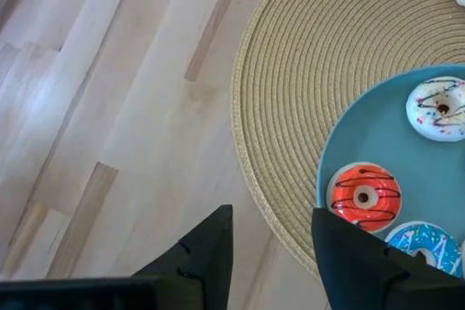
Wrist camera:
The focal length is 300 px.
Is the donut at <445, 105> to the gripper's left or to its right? It's right for the donut at <445, 105>.
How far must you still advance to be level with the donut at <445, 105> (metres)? 0.117 m along the approach axis.
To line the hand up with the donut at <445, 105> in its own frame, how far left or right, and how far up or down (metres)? Shift 0.129 m to the right and 0.025 m up.
